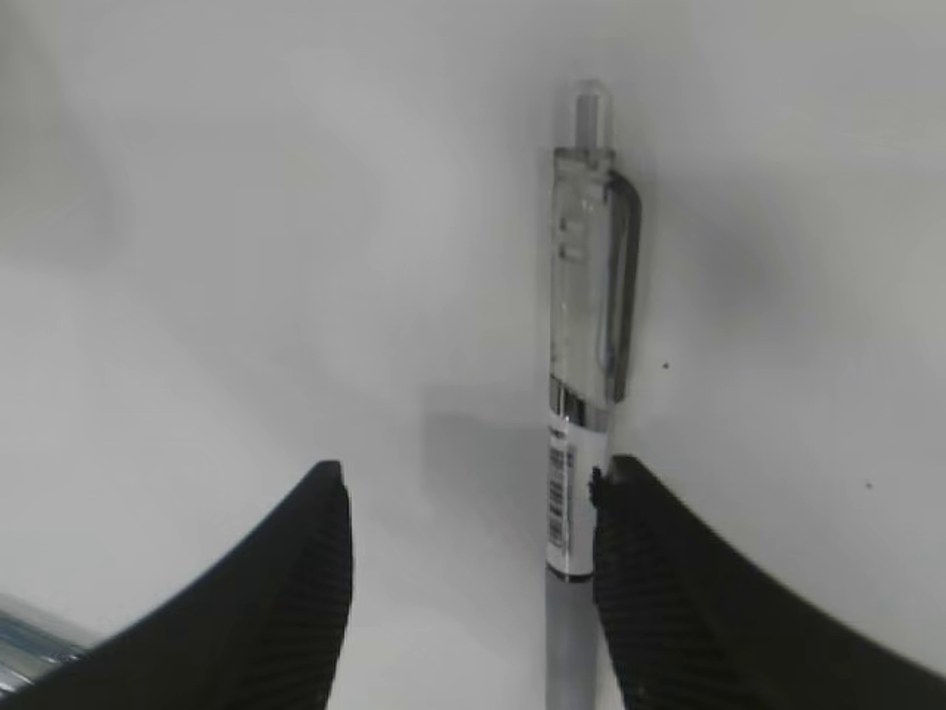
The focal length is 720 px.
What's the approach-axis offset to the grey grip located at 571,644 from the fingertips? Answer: 1.1 cm more.
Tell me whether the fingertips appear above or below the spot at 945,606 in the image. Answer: In the image, the fingertips are above the spot at 945,606.
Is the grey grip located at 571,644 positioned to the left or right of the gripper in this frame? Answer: Right for the grey grip located at 571,644.
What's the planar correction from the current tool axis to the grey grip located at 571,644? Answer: Move 2.1 cm to the right and 5.0 cm down.
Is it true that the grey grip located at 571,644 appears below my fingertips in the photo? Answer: Yes.
